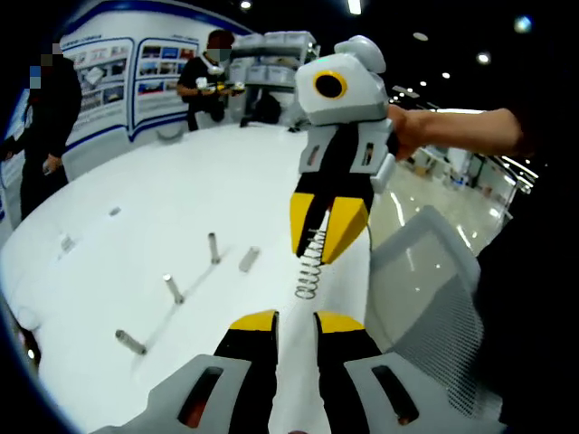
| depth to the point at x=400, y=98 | 4523 millimetres |
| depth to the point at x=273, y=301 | 255 millimetres |
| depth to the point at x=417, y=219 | 302 millimetres |
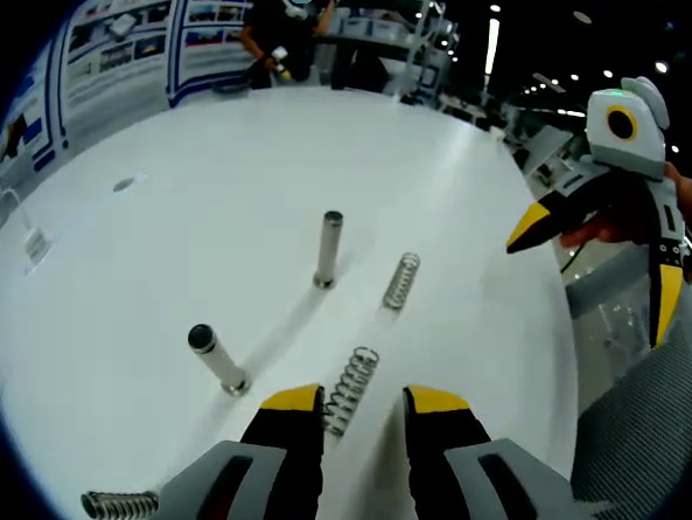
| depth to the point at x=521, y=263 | 239 millimetres |
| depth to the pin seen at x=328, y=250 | 151 millimetres |
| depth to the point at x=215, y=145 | 344 millimetres |
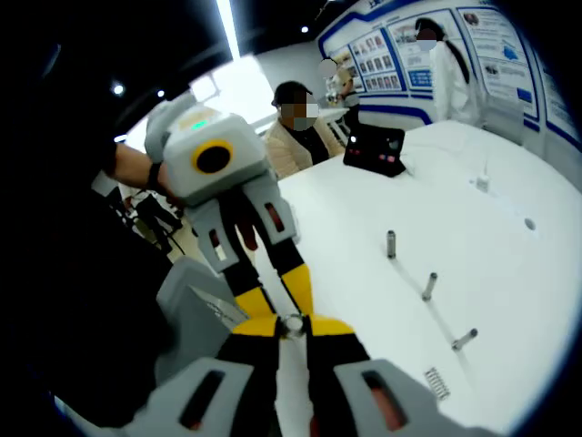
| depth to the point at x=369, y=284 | 275 millimetres |
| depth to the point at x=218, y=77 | 3005 millimetres |
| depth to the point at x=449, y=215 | 297 millimetres |
